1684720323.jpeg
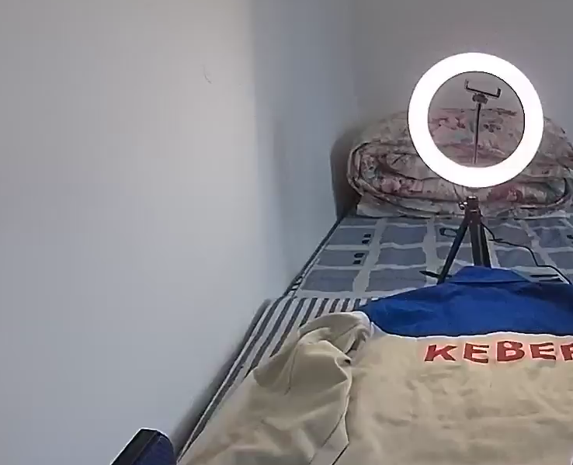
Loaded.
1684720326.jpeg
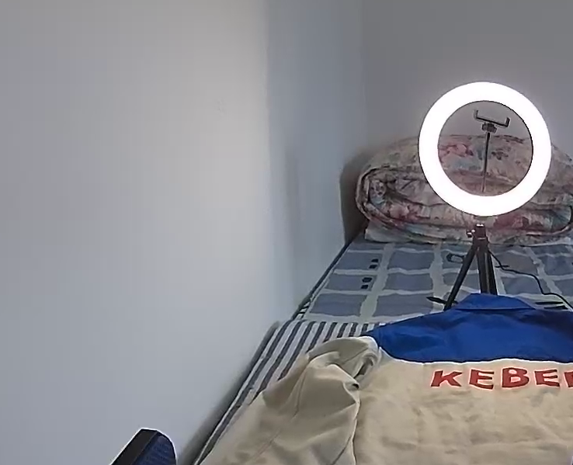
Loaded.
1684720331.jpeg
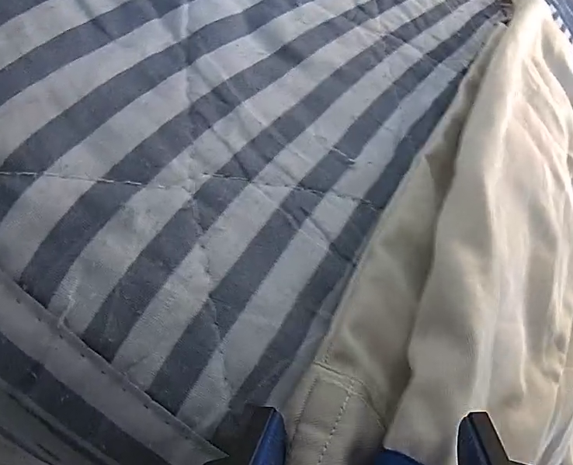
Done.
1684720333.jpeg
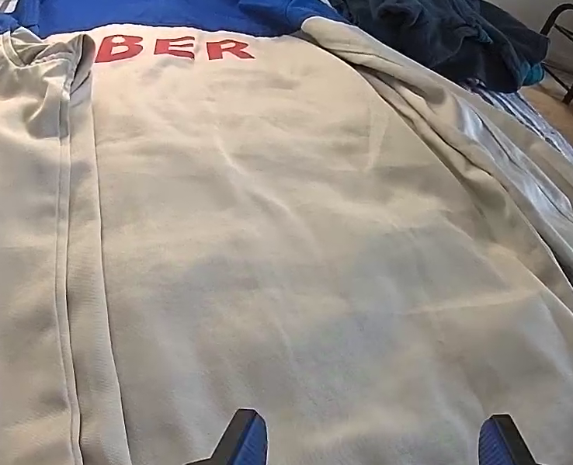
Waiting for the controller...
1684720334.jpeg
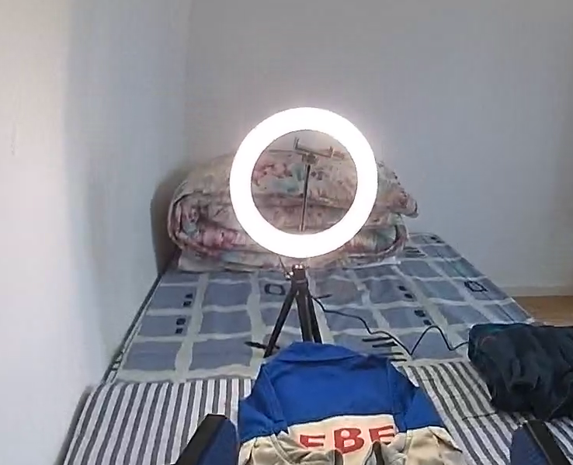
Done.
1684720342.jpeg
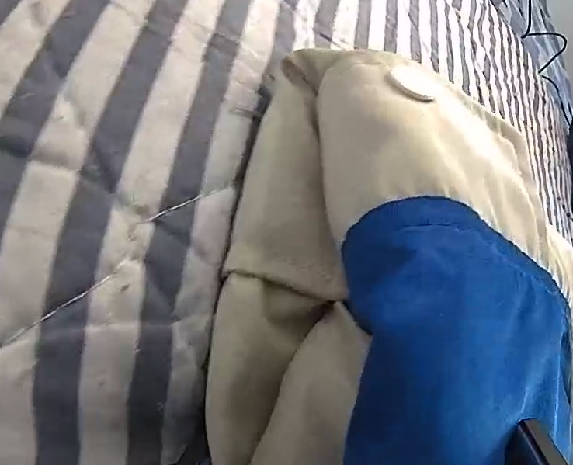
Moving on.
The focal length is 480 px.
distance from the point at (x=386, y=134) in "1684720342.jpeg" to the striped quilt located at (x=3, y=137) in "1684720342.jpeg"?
Approximately 9.0 centimeters.
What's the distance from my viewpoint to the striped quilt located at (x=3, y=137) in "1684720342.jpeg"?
Roughly 7.9 centimeters from the viewpoint.
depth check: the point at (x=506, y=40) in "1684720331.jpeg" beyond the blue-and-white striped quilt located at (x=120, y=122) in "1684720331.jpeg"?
yep
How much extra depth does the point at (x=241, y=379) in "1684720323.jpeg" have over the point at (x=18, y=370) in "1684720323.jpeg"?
32.6 centimeters more distance.
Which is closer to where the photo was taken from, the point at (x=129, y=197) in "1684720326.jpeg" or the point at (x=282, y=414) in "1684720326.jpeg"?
Closer: the point at (x=129, y=197) in "1684720326.jpeg"
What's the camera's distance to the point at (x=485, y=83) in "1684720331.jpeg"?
The camera is 24.6 centimeters from the point at (x=485, y=83) in "1684720331.jpeg".
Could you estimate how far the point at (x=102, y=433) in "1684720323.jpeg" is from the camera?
Around 45.0 centimeters.
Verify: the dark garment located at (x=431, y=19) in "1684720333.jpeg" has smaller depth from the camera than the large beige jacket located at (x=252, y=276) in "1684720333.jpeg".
nope
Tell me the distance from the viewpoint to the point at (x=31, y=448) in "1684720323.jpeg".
Around 35.0 centimeters.
